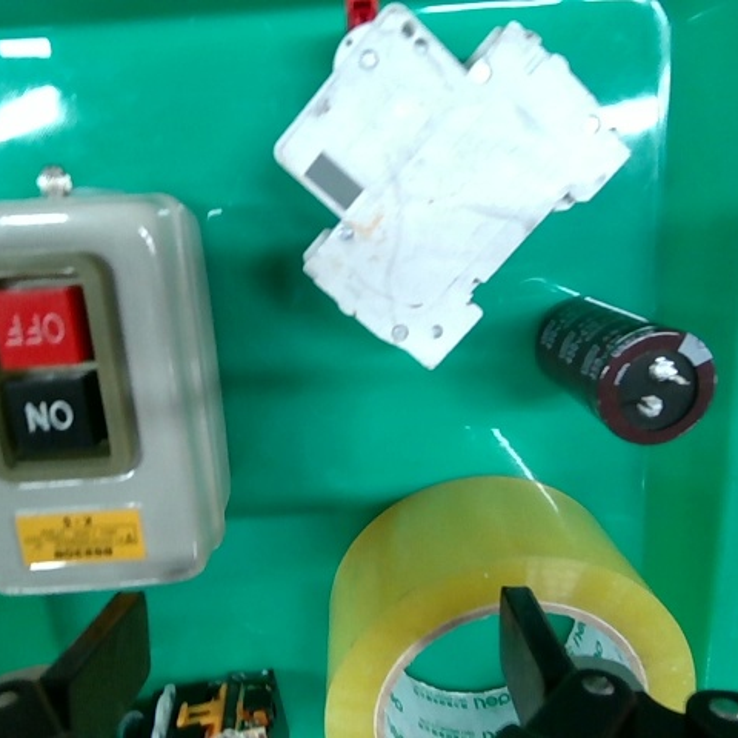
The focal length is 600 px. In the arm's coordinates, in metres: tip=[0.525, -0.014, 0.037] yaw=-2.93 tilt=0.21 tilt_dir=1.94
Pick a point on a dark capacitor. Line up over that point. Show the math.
Dark capacitor: pixel (629, 369)
Spot straight below the gripper: (330, 517)
Offset right in the image ≈ 0.076 m
Offset up in the image ≈ 0.064 m
Image right, in the arm's axes = (cos(yaw), sin(yaw)) = (cos(-2.93), sin(-2.93)) = (-0.978, -0.210)
Image up, in the arm's axes = (-sin(yaw), cos(yaw)) = (0.210, -0.978)
Move = offset right * image right + offset up * image up = 0.076 * (-0.978, -0.210) + 0.064 * (0.210, -0.978) = (-0.061, -0.079) m
Goal = tip + move = (0.525, -0.014) + (-0.061, -0.079) = (0.464, -0.093) m
Length of the move = sqrt((-0.061)^2 + (-0.079)^2) = 0.100 m
Lined up before the move (within 0.02 m)? 0.100 >= 0.02, so no
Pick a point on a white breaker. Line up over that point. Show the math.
White breaker: pixel (445, 171)
Spot straight below the gripper: (330, 517)
Offset right in the image ≈ 0.032 m
Offset up in the image ≈ 0.112 m
Image right, in the arm's axes = (cos(yaw), sin(yaw)) = (cos(-2.93), sin(-2.93)) = (-0.978, -0.210)
Image up, in the arm's axes = (-sin(yaw), cos(yaw)) = (0.210, -0.978)
Move = offset right * image right + offset up * image up = 0.032 * (-0.978, -0.210) + 0.112 * (0.210, -0.978) = (-0.008, -0.116) m
Goal = tip + move = (0.525, -0.014) + (-0.008, -0.116) = (0.517, -0.130) m
Length of the move = sqrt((-0.008)^2 + (-0.116)^2) = 0.116 m
Lined up before the move (within 0.02 m)? 0.116 >= 0.02, so no
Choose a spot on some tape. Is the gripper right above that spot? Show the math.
Tape: pixel (482, 538)
Spot straight below the gripper: (330, 517)
Offset right in the image ≈ 0.045 m
Offset up in the image ≈ 0.010 m, after correcting for the viewing angle (in raw pixels, the point is below the landing spot)
Image right, in the arm's axes = (cos(yaw), sin(yaw)) = (cos(-2.93), sin(-2.93)) = (-0.978, -0.210)
Image up, in the arm's axes = (-sin(yaw), cos(yaw)) = (0.210, -0.978)
Move = offset right * image right + offset up * image up = 0.045 * (-0.978, -0.210) + 0.010 * (0.210, -0.978) = (-0.042, -0.019) m
Goal = tip + move = (0.525, -0.014) + (-0.042, -0.019) = (0.483, -0.033) m
Length of the move = sqrt((-0.042)^2 + (-0.019)^2) = 0.046 m
Lined up (within 0.02 m)? 0.046 >= 0.02, so no
